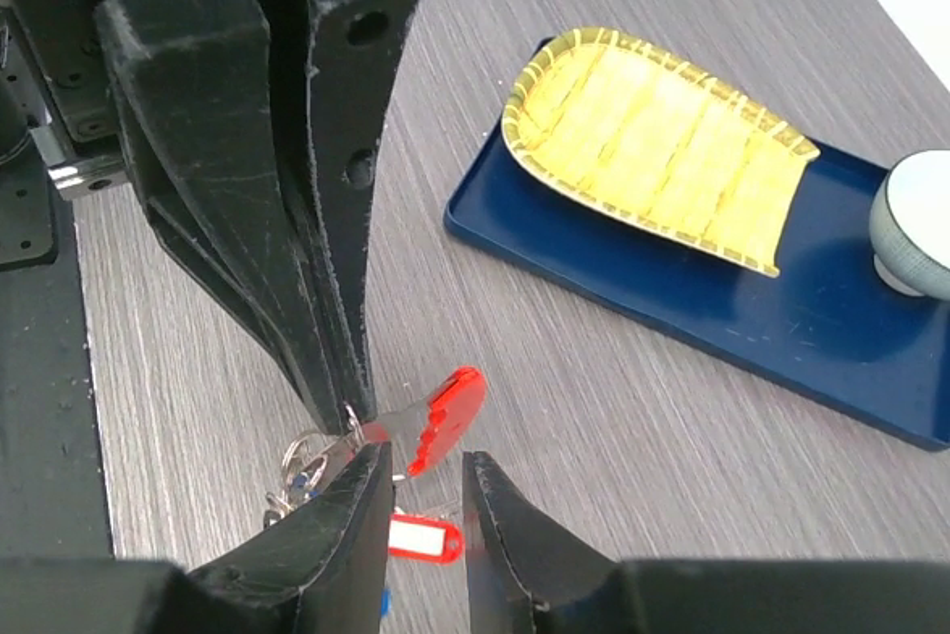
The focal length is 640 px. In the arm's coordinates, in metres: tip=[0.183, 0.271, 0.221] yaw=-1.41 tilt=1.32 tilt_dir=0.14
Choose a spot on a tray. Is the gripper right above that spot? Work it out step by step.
Tray: pixel (823, 330)
Going straight down, the gripper lands at: (388, 585)
Offset right in the image ≈ 0.284 m
Offset up in the image ≈ 0.169 m
Image right, in the arm's axes = (cos(yaw), sin(yaw)) = (cos(-1.41), sin(-1.41)) = (0.160, -0.987)
Image up, in the arm's axes = (-sin(yaw), cos(yaw)) = (0.987, 0.160)
Move = offset right * image right + offset up * image up = 0.284 * (0.160, -0.987) + 0.169 * (0.987, 0.160) = (0.212, -0.253) m
Goal = tip + move = (0.183, 0.271) + (0.212, -0.253) = (0.395, 0.018) m
Length of the move = sqrt(0.212^2 + (-0.253)^2) = 0.330 m
Lined up (within 0.02 m)? 0.330 >= 0.02, so no
